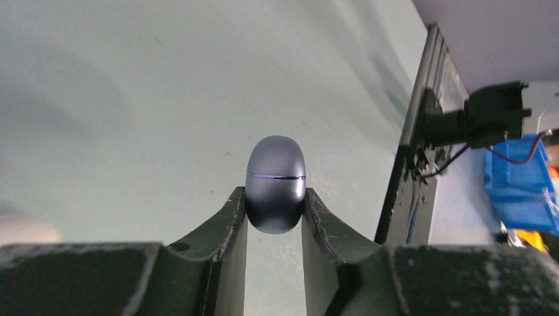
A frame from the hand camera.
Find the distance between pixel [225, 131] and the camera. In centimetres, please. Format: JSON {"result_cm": 25.4}
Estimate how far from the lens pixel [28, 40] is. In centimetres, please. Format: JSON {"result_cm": 17.2}
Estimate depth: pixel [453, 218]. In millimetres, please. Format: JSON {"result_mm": 577}
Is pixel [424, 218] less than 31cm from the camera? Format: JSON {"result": false}
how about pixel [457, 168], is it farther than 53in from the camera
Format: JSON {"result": false}
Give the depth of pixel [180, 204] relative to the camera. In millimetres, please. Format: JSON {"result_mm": 220}
